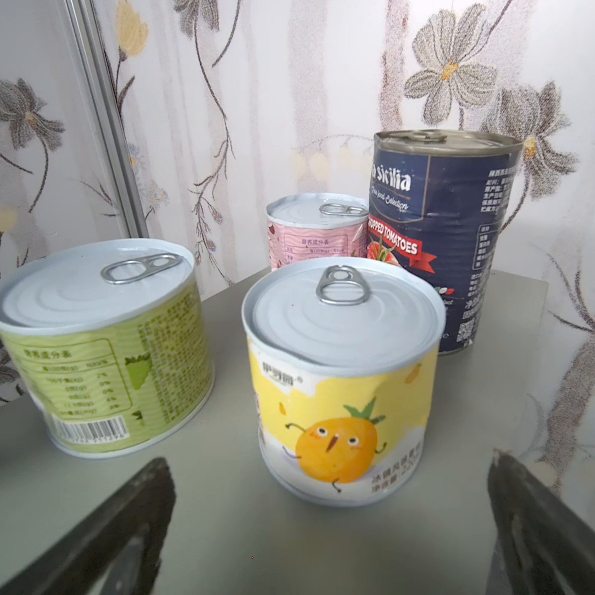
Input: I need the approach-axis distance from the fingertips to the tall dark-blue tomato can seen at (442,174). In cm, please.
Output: In the pointing direction, the distance still to close between the jaws and the tall dark-blue tomato can seen at (442,174) is 9.4 cm.
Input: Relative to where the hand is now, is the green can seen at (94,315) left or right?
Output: To line up with the green can seen at (94,315), the gripper must shift left.
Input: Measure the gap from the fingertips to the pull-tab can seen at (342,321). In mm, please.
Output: The Euclidean distance from the gripper fingertips to the pull-tab can seen at (342,321) is 48 mm.
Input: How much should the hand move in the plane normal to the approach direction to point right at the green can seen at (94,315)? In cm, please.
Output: The in-plane displacement from the gripper axis to the green can seen at (94,315) amounts to 8.4 cm left and 2.4 cm up.
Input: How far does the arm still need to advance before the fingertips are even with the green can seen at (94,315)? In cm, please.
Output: Along the gripper's pointing direction, the green can seen at (94,315) lies ahead of the fingertips by 4.3 cm.
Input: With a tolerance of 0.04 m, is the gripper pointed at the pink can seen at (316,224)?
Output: yes
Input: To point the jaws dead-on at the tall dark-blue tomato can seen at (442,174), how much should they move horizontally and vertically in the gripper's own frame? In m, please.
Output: The in-plane displacement from the gripper axis to the tall dark-blue tomato can seen at (442,174) amounts to 0.052 m right and 0.061 m up.
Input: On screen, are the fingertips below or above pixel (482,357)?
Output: The fingertips appear below pixel (482,357) in the photo.
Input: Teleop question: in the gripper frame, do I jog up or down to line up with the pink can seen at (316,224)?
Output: For pointing at the pink can seen at (316,224), the required vertical shift in the gripper's own frame is up.
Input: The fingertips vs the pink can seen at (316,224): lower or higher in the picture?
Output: The fingertips are lower in the picture.
